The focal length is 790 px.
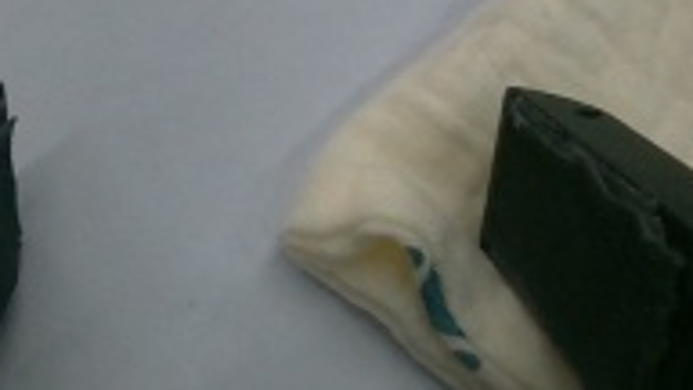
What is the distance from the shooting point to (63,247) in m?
0.100

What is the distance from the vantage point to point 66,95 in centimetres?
11.0

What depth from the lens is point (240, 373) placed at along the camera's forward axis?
0.325 ft

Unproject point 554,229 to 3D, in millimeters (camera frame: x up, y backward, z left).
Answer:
(-3, -87, -21)

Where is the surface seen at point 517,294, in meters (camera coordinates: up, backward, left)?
(-0.011, -0.095, -0.019)

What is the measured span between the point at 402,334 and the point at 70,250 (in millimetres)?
44

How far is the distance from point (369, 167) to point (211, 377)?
0.033 meters

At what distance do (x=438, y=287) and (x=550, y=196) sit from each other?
0.052ft

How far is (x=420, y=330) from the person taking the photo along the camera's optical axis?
94mm

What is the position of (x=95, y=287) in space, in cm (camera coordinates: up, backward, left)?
(-1.2, -9.9, 3.3)

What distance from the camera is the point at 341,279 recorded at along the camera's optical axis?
3.91 inches

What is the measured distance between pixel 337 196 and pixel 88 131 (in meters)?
0.039

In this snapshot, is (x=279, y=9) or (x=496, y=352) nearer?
(x=496, y=352)

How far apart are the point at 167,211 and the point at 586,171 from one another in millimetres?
53

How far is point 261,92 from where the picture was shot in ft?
0.384

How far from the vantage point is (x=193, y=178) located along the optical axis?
10.9cm

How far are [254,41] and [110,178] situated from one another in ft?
0.106

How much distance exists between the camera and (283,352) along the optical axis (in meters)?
0.101

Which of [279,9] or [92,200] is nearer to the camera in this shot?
[92,200]

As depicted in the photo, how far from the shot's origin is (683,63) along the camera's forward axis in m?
0.118
